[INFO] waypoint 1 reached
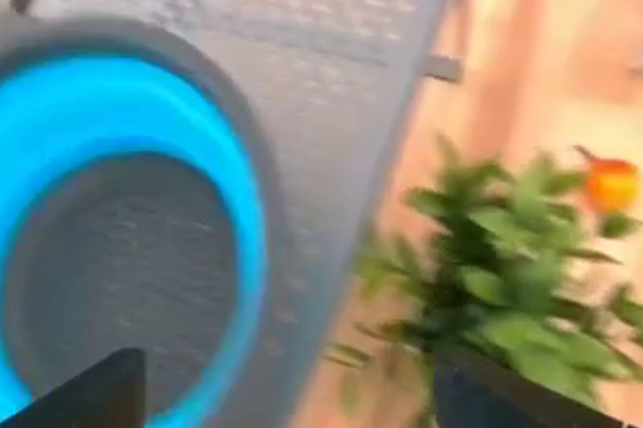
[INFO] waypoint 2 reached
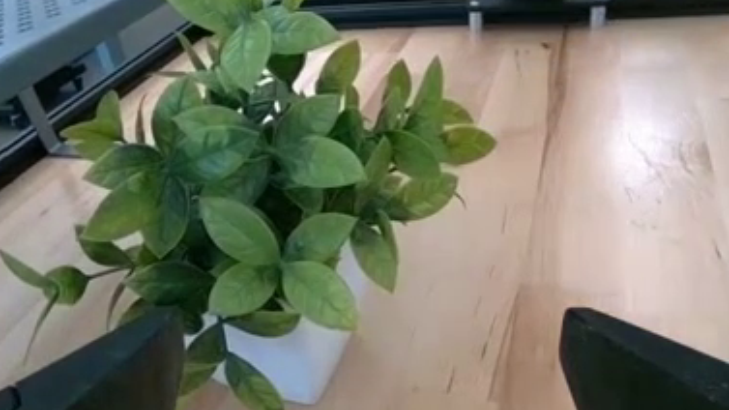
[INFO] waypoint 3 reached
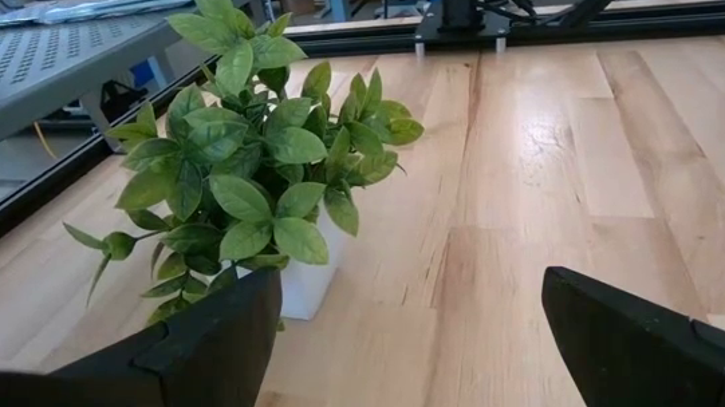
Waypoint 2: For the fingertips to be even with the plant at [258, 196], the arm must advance 0.08m.
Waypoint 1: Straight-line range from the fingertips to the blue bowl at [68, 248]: 0.22m.
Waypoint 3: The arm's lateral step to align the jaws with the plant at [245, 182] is 0.06m left.
